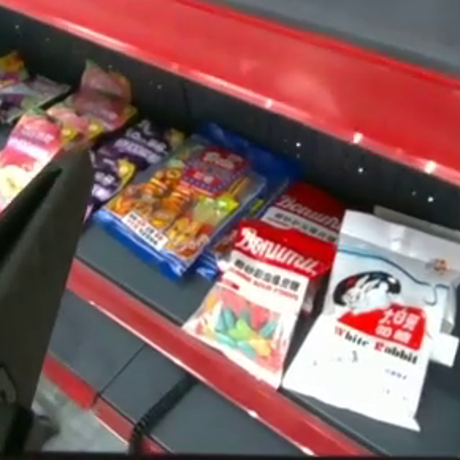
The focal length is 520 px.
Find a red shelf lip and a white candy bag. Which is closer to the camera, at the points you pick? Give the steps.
Red shelf lip: at (437, 121), depth ≈ 22.0 cm
White candy bag: at (359, 365), depth ≈ 54.2 cm
Compare the depths: 22.0 < 54.2
Closer to the camera: red shelf lip
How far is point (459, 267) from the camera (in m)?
0.594
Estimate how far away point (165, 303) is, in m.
0.628
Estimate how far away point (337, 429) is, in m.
0.529
